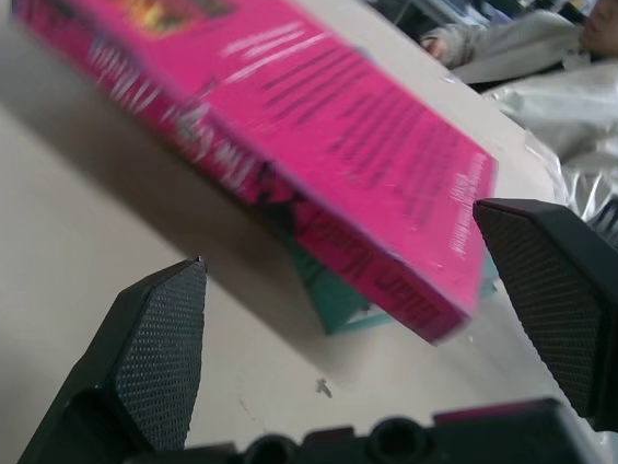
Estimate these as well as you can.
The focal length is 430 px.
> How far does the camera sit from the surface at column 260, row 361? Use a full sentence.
Looking through the camera, the surface at column 260, row 361 is about 0.169 m away.
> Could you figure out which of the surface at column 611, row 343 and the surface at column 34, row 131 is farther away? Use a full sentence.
Between the surface at column 611, row 343 and the surface at column 34, row 131, the greater distance from the camera belongs to the surface at column 34, row 131.
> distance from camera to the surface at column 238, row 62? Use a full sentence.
From where the picture was taken, the surface at column 238, row 62 is about 0.183 m away.
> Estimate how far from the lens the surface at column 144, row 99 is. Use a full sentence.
The picture puts the surface at column 144, row 99 at a depth of 0.158 m.
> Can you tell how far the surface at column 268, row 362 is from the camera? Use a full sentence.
Relative to the camera, the surface at column 268, row 362 sits at a depth of 0.171 m.
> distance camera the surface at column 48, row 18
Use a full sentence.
From the viewpoint of this photo, the surface at column 48, row 18 is 0.155 m away.
